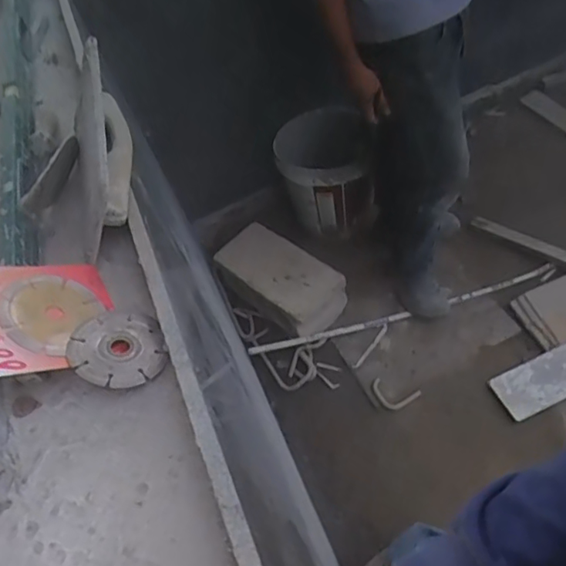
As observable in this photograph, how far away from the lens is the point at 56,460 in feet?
1.752

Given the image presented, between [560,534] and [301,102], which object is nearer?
[560,534]

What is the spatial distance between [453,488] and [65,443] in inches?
42.25

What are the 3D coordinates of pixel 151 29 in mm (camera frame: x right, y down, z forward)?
(-316, -608, 1334)

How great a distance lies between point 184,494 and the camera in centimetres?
49.1

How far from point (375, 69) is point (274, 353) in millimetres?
796

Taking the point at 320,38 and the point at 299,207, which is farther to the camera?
the point at 299,207

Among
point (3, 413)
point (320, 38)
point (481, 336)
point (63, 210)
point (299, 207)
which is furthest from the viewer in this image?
point (299, 207)

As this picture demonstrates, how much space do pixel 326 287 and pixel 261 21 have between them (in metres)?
0.653

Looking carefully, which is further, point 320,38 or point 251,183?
point 251,183

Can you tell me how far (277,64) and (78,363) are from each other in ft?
2.946

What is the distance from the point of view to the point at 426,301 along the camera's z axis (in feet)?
4.970

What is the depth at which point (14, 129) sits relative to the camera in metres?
0.729

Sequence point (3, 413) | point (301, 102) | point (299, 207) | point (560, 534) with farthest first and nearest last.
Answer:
point (299, 207)
point (301, 102)
point (3, 413)
point (560, 534)

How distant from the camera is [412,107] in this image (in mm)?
1083

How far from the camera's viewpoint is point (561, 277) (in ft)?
4.806

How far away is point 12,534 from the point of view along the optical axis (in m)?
0.500

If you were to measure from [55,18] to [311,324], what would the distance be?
0.900m

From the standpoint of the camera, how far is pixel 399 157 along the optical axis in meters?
1.285

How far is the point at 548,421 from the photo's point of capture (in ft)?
4.270

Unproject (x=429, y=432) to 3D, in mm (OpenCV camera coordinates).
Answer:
(362, 371, 1375)

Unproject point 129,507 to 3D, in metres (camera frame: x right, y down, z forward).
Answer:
(-0.136, 0.199, 0.493)

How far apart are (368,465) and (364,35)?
1002 mm
